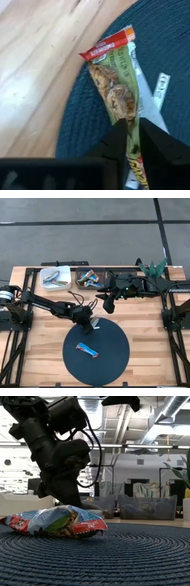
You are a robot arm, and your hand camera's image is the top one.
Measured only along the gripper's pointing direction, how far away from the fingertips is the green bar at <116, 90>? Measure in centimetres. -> 1.5 centimetres more.
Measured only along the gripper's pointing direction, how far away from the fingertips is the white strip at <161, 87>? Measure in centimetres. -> 4.5 centimetres more.
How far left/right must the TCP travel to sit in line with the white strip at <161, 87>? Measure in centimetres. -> 2.7 centimetres to the right to line up with the white strip at <161, 87>.
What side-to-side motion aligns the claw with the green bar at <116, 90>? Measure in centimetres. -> Roughly 1.1 centimetres to the left for the green bar at <116, 90>.
